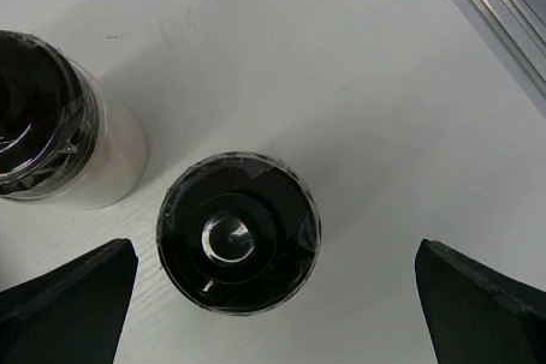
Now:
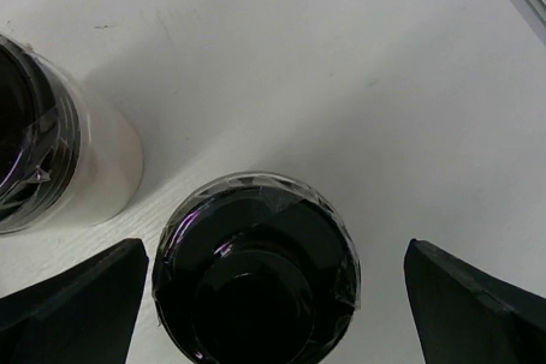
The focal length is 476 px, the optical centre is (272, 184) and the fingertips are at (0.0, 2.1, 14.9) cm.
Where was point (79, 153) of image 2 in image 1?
[98, 135]
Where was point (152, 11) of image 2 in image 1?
[156, 24]
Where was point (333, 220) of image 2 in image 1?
[298, 184]
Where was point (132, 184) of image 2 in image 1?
[137, 172]
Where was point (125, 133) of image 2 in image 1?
[132, 126]
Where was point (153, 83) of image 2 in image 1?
[156, 85]
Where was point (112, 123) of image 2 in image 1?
[122, 116]
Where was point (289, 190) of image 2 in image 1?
[264, 161]
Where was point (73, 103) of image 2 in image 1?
[94, 95]
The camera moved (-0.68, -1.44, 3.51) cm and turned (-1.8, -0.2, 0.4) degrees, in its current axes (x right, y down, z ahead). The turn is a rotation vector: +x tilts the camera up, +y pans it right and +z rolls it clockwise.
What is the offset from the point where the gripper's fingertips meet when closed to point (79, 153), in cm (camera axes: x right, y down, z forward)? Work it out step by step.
In image 1: (98, 135)
Lens distortion: small
Corrected for the turn = (98, 135) rotated by (1.8, 0.2, -0.4) degrees = (99, 121)
Shift in y = 121 - 153 = -32 px
Pixels from centre = 121 - 184 = -63 px
Depth = (focal length · move down - pixels from centre · move ahead) / shift = (476 · (-1.44) - (-63) · 3.51) / (-32) = (-685.44 - (-221.13)) / (-32) = -464.31 / (-32) = 14.5 cm
Right of the camera = (x - centre x) · depth / focal length = (79 - 272) · 14.5 / 476 = -5.9 cm
Down from the camera = (y - centre y) · depth / focal length = (153 - 184) · 14.5 / 476 = -0.9 cm
Offset = (right, down, depth) - fingertips = (-5.9, -0.9, 14.5) - (0.0, 2.1, 14.9) = (-5.9, -3.0, -0.4) cm
If I closed now, would that point be between the fingertips? no
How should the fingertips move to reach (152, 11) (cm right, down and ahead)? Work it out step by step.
In image 1: (156, 24)
Lens distortion: small
Corrected for the turn = (156, 24) rotated by (1.8, 0.2, -0.4) degrees = (155, 8)
Shift in x = 155 - 152 = 3 px, too small to triangulate
Depth ≈ 23.6 cm
Right of the camera = (x - centre x) · depth / focal length = (152 - 272) · 23.6 / 476 = -5.9 cm
Down from the camera = (y - centre y) · depth / focal length = (11 - 184) · 23.6 / 476 = -8.6 cm
Offset = (right, down, depth) - fingertips = (-5.9, -8.6, 23.6) - (0.0, 2.1, 14.9) = (-5.9, -10.7, 8.7) cm
If I closed now, would that point be between the fingertips? no
